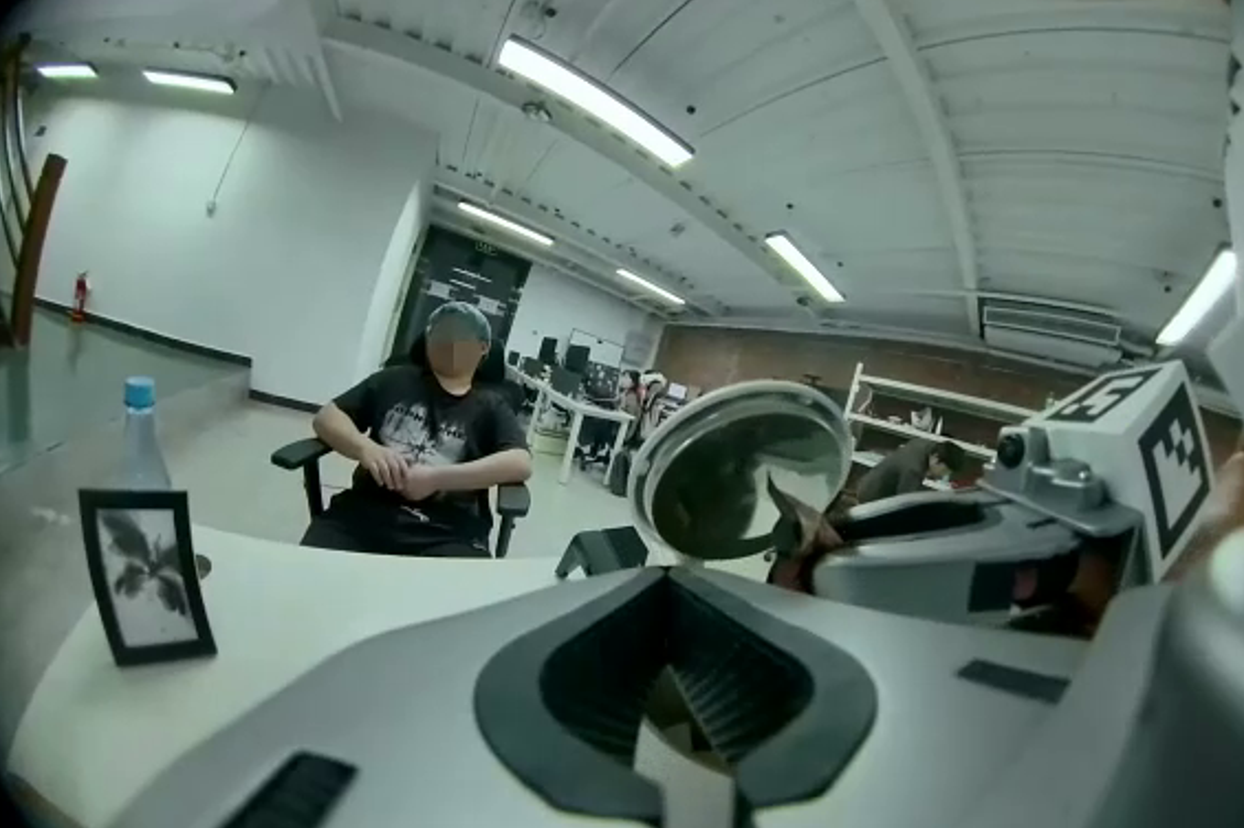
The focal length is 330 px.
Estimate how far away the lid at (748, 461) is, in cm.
17.8
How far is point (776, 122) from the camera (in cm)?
162.4
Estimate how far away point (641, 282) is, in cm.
458.4
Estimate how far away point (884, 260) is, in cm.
268.5
